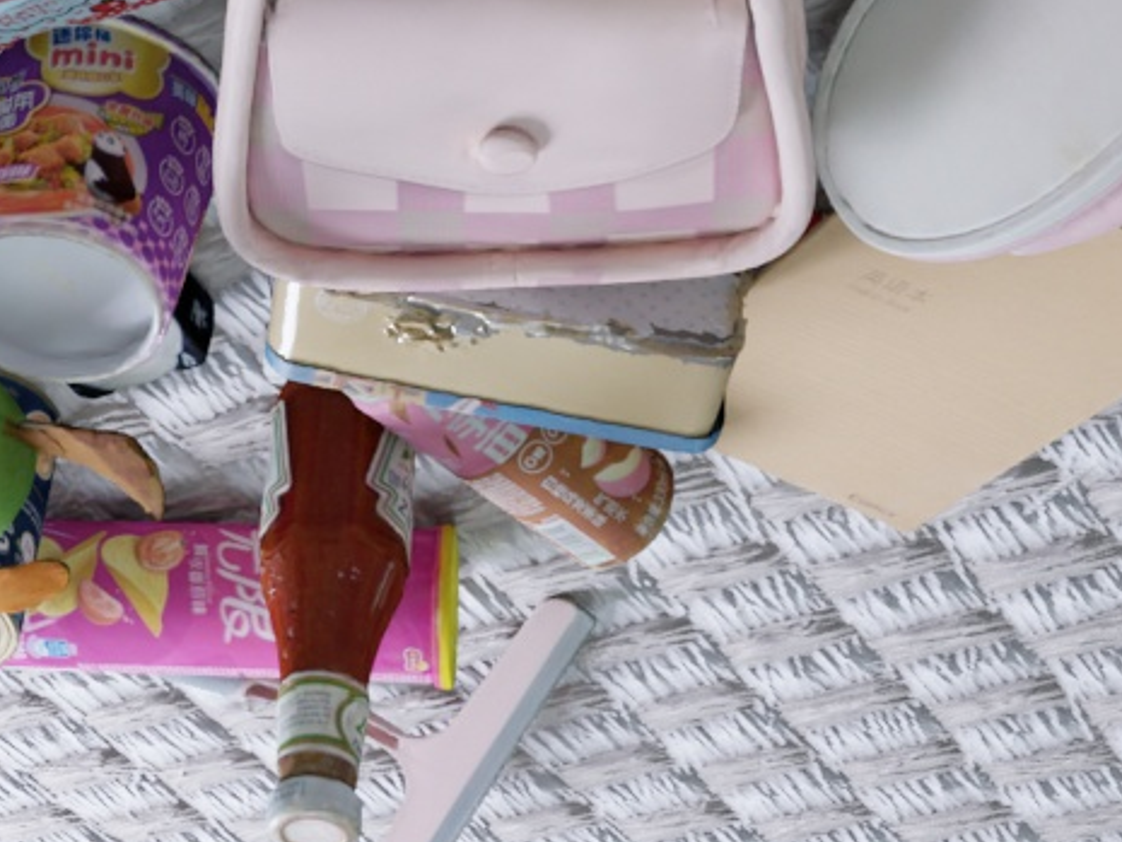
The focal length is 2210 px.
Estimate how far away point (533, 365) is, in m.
0.769
